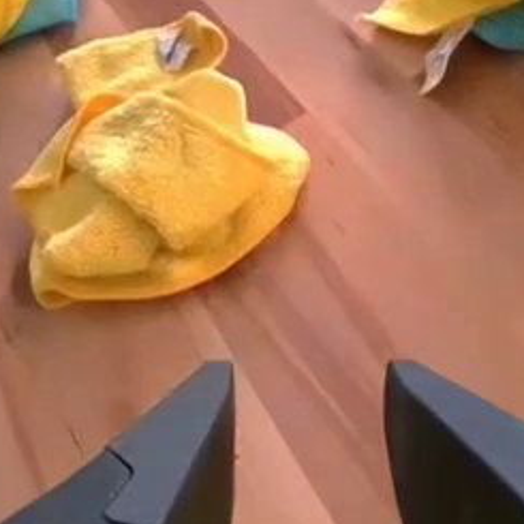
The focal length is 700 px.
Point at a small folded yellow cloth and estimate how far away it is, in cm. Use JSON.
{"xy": [161, 163], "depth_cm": 27.7}
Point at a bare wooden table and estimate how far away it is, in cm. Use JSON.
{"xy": [456, 206], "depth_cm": 27.2}
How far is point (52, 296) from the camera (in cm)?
31.0
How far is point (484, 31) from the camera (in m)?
0.289
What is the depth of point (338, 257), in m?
0.278
